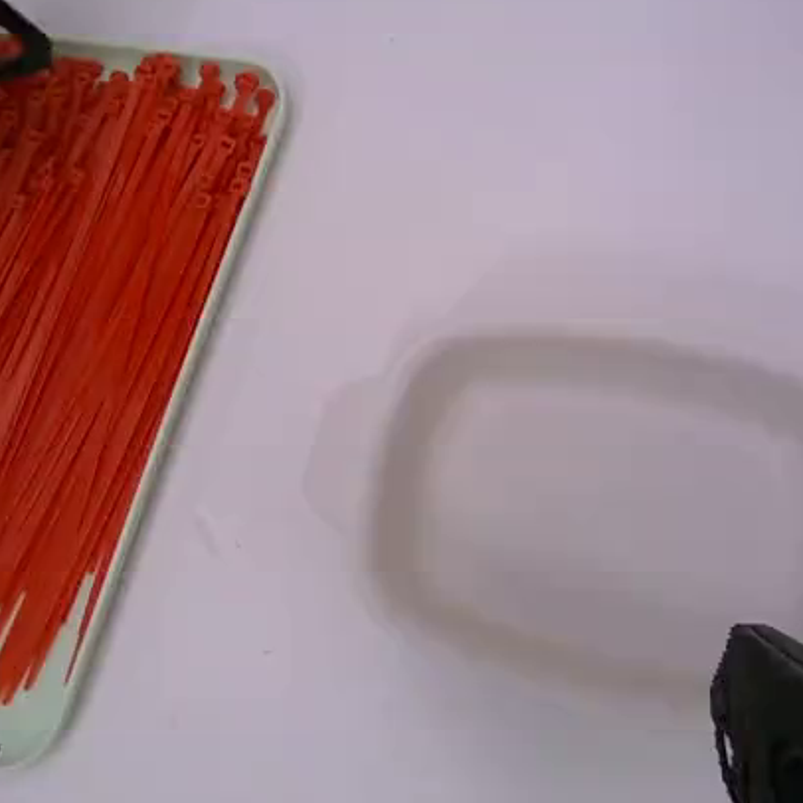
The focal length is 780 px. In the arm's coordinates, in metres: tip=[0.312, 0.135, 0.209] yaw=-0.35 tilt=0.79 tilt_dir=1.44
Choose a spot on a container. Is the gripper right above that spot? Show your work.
Container: pixel (398, 501)
Going straight down, the gripper lands at: (486, 652)
Offset right in the image ≈ -0.033 m
Offset up in the image ≈ 0.064 m
Image right, in the arm's axes = (cos(yaw), sin(yaw)) = (cos(-0.35), sin(-0.35)) = (0.939, -0.343)
Image up, in the arm's axes = (-sin(yaw), cos(yaw)) = (0.343, 0.939)
Move = offset right · image right + offset up · image up = -0.033 · (0.939, -0.343) + 0.064 · (0.343, 0.939) = (-0.009, 0.071) m
Goal = tip + move = (0.312, 0.135) + (-0.009, 0.071) = (0.303, 0.206) m
Distance to move = √((-0.009)² + 0.071²) = 0.072 m
Lined up (within 0.02 m)? 0.072 ≥ 0.02, so no
